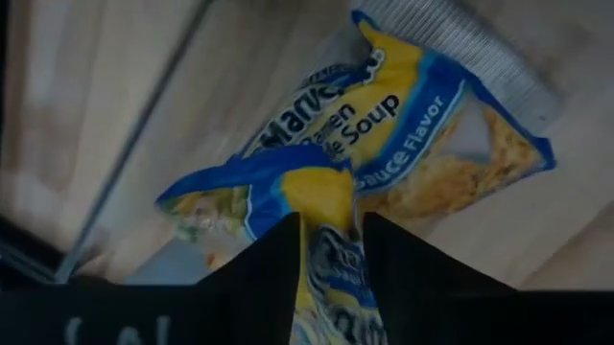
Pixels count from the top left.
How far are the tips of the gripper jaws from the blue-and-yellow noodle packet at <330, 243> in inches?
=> Roughly 0.3 inches.
